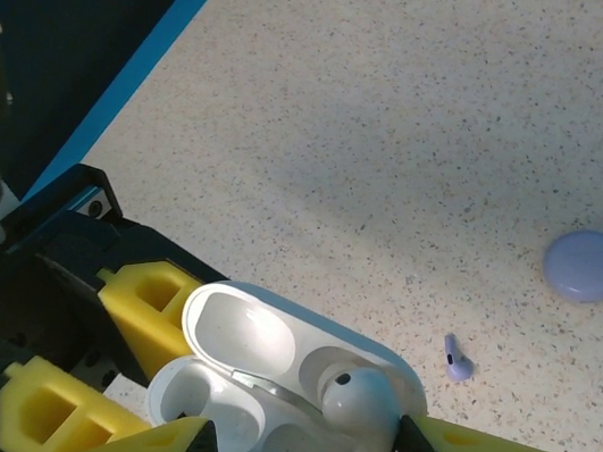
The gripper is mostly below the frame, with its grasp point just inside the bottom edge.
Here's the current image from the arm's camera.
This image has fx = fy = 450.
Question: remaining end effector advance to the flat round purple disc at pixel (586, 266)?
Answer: Looks like 192 mm.

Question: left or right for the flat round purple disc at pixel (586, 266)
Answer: Looks like right.

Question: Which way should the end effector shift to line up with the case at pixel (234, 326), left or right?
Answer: The case at pixel (234, 326)? left.

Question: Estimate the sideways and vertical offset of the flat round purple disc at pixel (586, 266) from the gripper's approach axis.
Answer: The gripper should go 184 mm to the right and 50 mm down.

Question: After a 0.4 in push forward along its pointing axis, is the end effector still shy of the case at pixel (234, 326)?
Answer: yes

